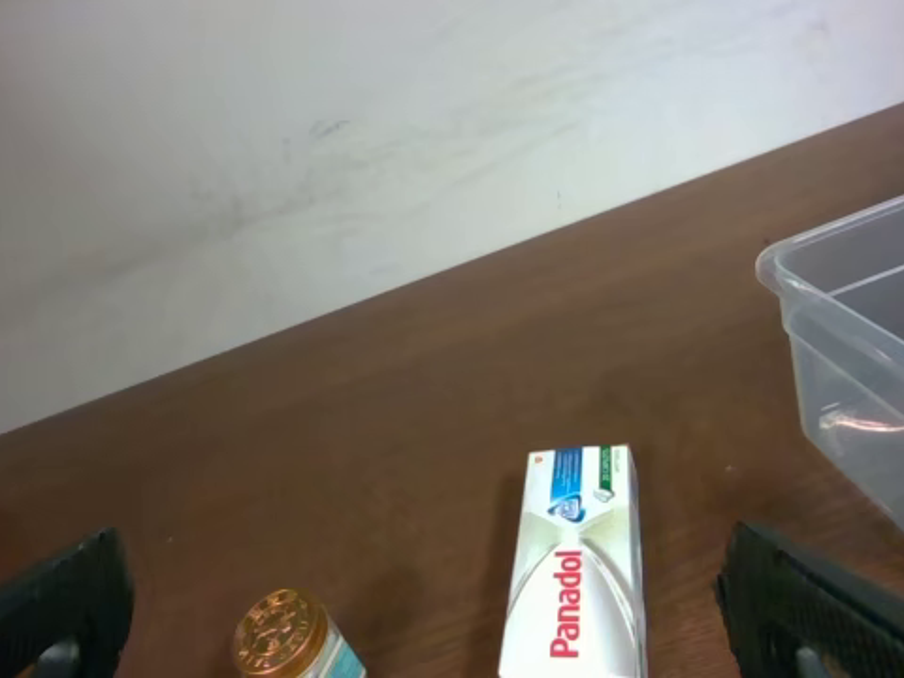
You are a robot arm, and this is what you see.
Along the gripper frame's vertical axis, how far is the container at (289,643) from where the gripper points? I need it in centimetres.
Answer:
down by 13.1 cm
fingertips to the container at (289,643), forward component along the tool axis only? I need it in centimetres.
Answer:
8.5 cm
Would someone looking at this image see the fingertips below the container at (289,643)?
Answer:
no
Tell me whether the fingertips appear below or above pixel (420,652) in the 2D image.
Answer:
above
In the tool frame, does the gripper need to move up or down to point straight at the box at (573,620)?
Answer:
down
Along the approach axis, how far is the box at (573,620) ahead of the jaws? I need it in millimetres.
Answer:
92 mm
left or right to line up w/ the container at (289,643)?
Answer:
left
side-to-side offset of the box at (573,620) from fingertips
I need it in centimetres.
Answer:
right by 5.6 cm
